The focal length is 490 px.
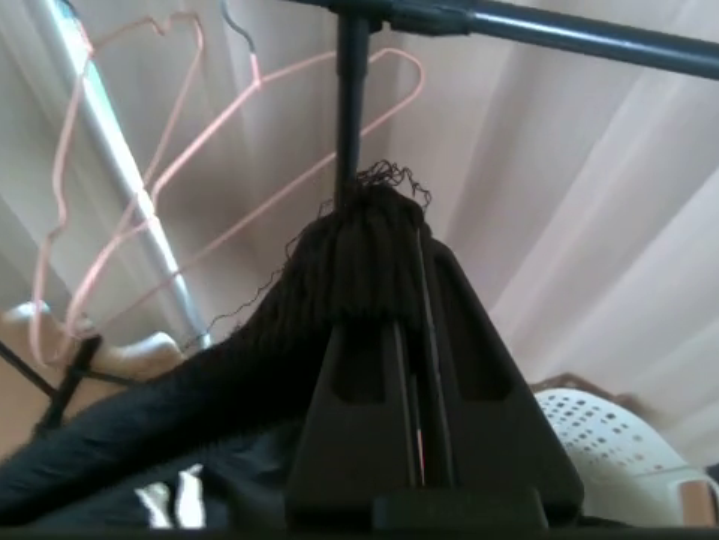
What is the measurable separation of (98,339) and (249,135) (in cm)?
104.2

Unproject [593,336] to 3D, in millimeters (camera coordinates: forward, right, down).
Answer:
(911, 445, 126)

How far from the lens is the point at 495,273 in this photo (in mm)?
810

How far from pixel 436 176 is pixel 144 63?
1.386ft

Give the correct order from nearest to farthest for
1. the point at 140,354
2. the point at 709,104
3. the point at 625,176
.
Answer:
the point at 709,104 < the point at 625,176 < the point at 140,354

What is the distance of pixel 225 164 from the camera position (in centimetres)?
78.0

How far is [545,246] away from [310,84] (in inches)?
16.43

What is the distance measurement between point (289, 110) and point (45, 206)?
0.58 m

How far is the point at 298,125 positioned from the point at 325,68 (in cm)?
9.0

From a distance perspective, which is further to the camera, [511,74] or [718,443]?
[718,443]

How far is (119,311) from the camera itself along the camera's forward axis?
4.122 ft

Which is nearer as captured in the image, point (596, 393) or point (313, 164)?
point (313, 164)

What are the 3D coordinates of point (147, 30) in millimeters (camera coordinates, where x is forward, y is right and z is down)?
(582, -255, -288)

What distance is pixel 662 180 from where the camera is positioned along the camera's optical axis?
23.52 inches

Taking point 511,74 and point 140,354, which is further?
point 140,354

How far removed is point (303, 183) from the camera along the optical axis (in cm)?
76.4

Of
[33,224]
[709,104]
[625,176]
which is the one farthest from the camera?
[33,224]

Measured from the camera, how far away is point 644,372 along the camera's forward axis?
0.99 metres

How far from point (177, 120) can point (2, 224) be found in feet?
1.94

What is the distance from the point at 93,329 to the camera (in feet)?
4.61

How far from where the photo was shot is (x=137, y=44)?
58.8 centimetres

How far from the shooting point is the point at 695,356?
35.69 inches

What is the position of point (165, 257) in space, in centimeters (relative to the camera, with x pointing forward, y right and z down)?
(101.3, -40.4, -2.7)
